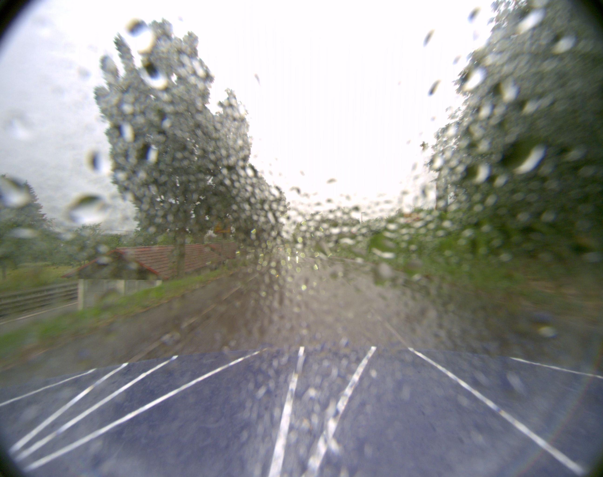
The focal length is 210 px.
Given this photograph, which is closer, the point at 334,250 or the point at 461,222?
the point at 461,222

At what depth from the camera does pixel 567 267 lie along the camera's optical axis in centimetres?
543

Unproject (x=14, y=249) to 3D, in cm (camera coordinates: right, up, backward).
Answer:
(-3028, -86, -2225)

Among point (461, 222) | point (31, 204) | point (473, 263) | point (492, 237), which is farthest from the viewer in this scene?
point (31, 204)

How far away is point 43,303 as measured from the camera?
17.5 m

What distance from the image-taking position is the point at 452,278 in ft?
24.5

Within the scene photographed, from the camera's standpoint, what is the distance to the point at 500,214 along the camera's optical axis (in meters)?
6.47

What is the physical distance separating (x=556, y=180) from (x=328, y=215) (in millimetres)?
59051

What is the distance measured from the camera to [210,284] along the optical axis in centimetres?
809

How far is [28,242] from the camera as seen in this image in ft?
72.3

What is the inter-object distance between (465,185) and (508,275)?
244 inches

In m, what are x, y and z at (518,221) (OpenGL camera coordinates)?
(6.33, 0.56, -6.21)

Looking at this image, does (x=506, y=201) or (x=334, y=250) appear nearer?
(x=506, y=201)

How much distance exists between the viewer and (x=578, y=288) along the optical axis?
475cm

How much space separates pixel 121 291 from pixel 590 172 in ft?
63.6

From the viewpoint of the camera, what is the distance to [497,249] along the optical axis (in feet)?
24.4

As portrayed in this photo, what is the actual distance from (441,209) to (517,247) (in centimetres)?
2469

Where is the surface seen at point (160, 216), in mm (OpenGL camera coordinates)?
(-5014, 841, -7457)

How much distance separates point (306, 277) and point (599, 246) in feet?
28.2

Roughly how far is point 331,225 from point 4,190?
8120cm

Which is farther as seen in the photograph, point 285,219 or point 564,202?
point 285,219

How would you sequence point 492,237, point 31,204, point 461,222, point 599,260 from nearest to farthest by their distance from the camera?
point 599,260
point 492,237
point 461,222
point 31,204

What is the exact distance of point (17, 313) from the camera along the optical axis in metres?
14.8
